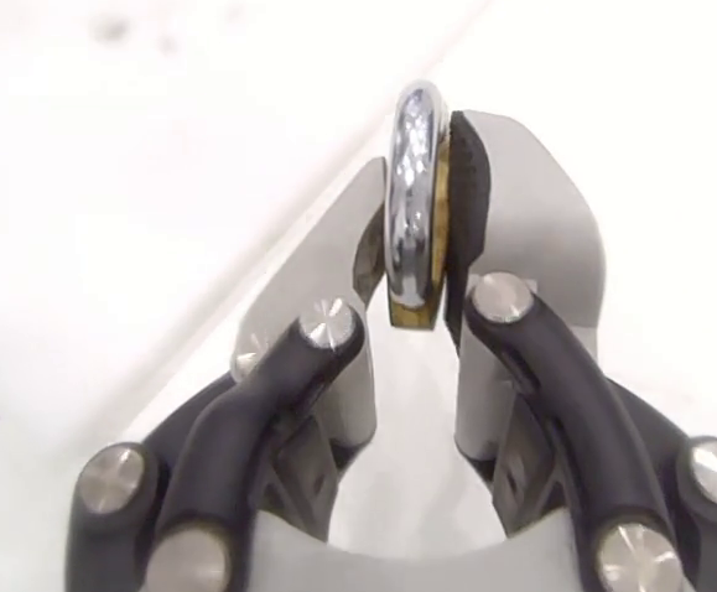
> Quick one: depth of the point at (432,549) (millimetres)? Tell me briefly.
The point at (432,549) appears at a camera distance of 174 mm.
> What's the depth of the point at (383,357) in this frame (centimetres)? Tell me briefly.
From the viewpoint of this photo, the point at (383,357) is 18.7 cm away.
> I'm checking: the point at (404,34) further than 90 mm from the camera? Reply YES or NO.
YES.
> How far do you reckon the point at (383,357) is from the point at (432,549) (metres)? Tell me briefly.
Measured in 3D, the distance from the point at (383,357) to the point at (432,549) is 0.052 m.
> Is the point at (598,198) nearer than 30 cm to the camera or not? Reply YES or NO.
YES.
